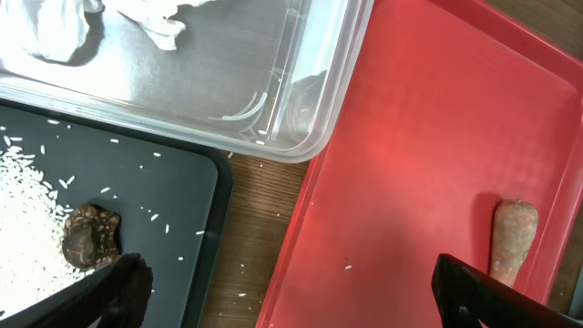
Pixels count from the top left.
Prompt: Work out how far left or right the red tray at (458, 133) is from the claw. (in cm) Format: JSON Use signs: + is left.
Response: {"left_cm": -15.7}

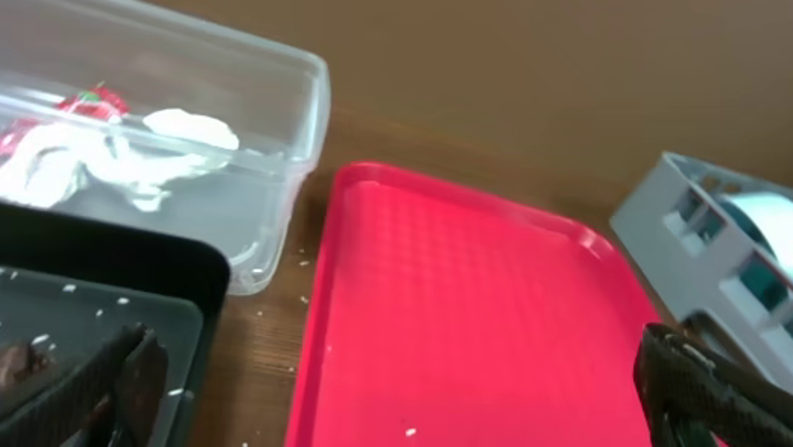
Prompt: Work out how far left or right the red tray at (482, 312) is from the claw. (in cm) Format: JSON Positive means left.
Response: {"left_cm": -6.3}

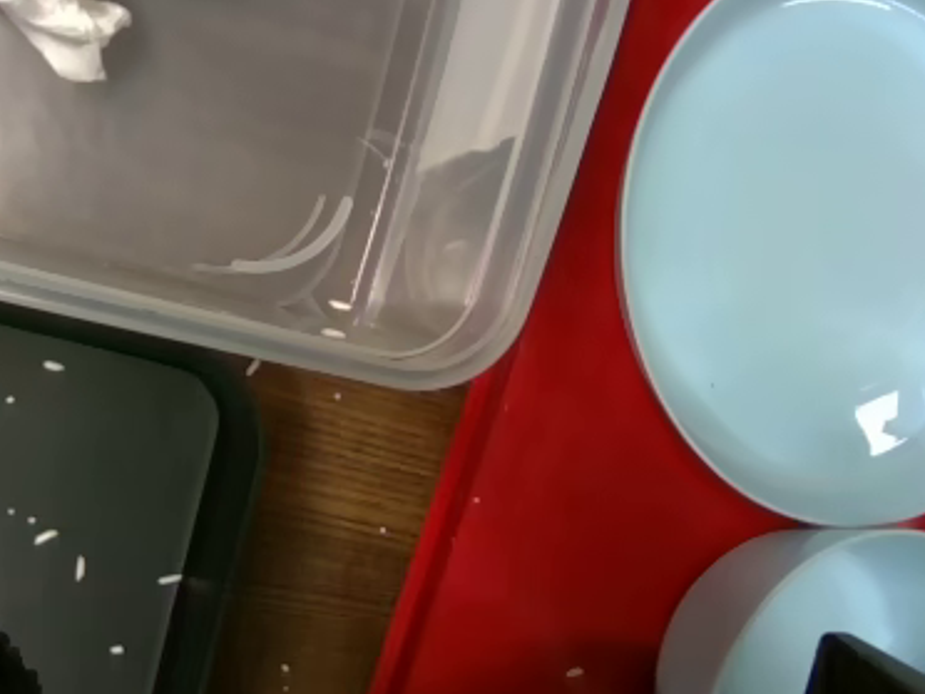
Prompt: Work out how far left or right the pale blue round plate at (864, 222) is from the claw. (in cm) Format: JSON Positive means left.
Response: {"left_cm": -15.0}

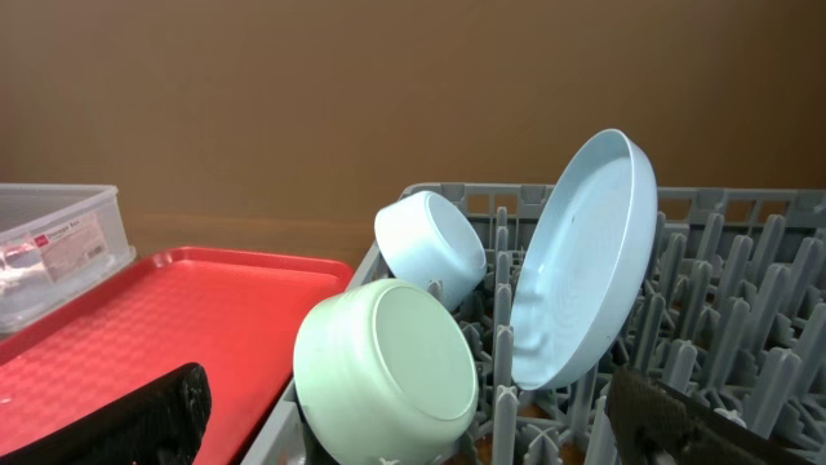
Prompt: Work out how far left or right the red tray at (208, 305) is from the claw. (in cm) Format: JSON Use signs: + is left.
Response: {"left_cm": 22.8}

